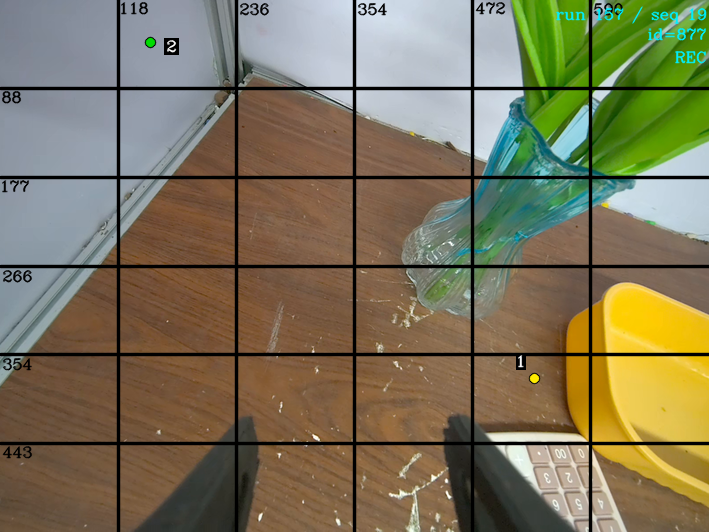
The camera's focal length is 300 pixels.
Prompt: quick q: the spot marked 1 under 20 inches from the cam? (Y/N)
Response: Y.

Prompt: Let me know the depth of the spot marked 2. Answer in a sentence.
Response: The camera is 12.8 inches from the spot marked 2.

